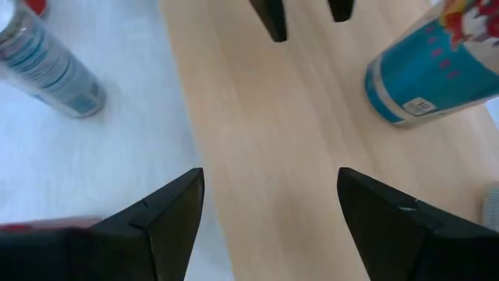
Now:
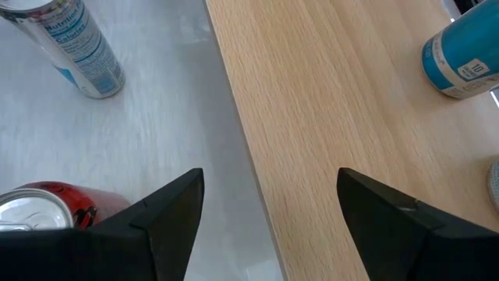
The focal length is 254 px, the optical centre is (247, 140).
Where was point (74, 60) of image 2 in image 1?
[41, 86]
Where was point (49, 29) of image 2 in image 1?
[6, 60]
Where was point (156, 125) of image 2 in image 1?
[140, 141]
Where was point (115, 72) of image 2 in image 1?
[92, 90]
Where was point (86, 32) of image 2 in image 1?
[50, 57]
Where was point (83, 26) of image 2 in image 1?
[45, 52]
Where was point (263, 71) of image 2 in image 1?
[229, 96]
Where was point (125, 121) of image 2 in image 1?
[109, 139]
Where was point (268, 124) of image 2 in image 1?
[234, 156]
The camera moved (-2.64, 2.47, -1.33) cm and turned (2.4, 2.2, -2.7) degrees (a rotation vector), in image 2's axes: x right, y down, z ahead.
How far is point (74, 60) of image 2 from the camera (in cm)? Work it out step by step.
Match in image 1: (41, 86)
Lens distortion: small
With the camera's turn undone = (41, 86) rotated by (-2.4, -2.2, 2.7) degrees = (29, 85)
Disparity in x = 29 − 74 = -45 px
Pixels from centre = 29 − 247 = -218 px
Depth = (focal length × move right − pixels from centre × move ahead) ÷ disparity = (254 × (-2.64) − (-218) × (-1.33)) ÷ (-45) = (-670.56 − 289.94) ÷ (-45) = -960.5 ÷ (-45) = 21.3 cm
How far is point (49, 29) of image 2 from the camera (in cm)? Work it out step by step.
Match in image 1: (6, 60)
Lens distortion: small
With the camera's turn undone = (6, 60) rotated by (-2.4, -2.2, 2.7) degrees = (-6, 57)
Disparity in x = -6 − 49 = -55 px
Pixels from centre = -6 − 247 = -253 px
Depth = (focal length × move right − pixels from centre × move ahead) ÷ disparity = (254 × (-2.64) − (-253) × (-1.33)) ÷ (-55) = (-670.56 − 336.49) ÷ (-55) = -1007.05 ÷ (-55) = 18.3 cm
